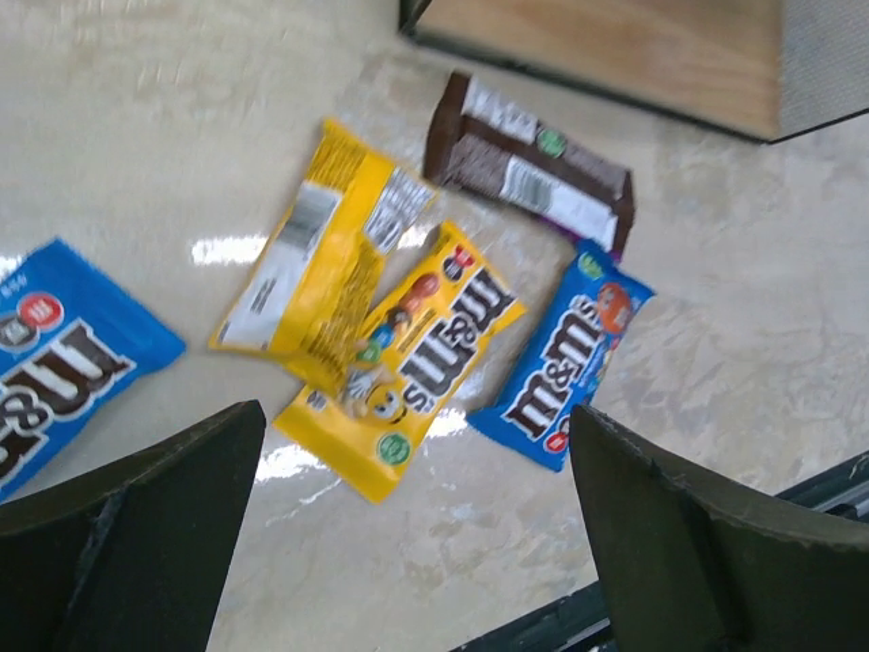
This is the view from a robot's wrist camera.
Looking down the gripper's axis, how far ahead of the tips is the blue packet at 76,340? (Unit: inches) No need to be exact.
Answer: 2 in
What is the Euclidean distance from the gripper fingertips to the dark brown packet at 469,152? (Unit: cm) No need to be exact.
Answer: 17 cm
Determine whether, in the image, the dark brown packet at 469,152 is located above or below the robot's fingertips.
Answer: above
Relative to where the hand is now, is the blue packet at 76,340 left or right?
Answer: left
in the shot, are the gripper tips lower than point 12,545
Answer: no
